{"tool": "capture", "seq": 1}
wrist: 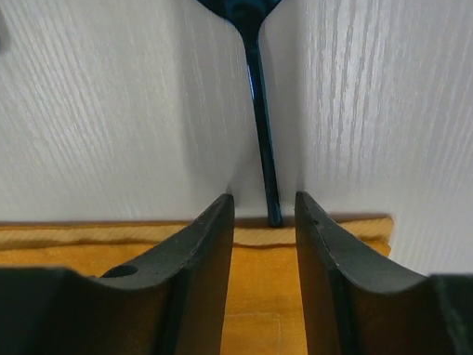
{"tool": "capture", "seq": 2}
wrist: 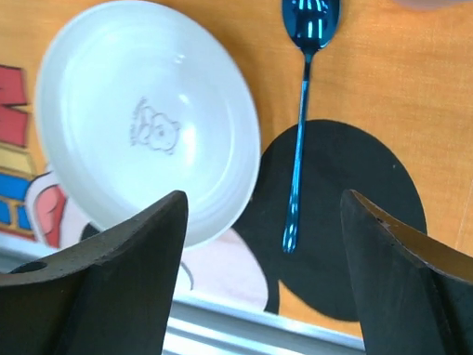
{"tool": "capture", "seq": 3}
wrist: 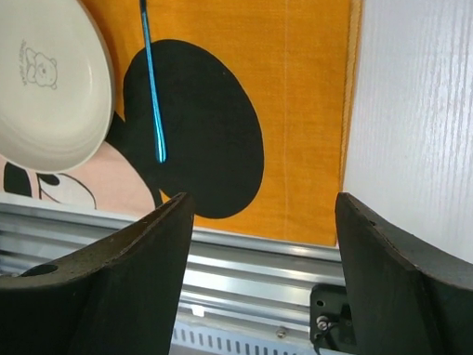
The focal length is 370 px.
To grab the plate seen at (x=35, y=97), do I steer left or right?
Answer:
Left for the plate seen at (x=35, y=97).
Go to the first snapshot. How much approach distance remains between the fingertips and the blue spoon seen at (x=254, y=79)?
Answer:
The blue spoon seen at (x=254, y=79) is 13 millimetres ahead.
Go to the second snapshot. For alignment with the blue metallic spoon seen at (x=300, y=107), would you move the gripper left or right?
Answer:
The answer is right.
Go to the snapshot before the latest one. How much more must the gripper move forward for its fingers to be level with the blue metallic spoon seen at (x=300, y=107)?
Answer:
Looks like 111 millimetres.
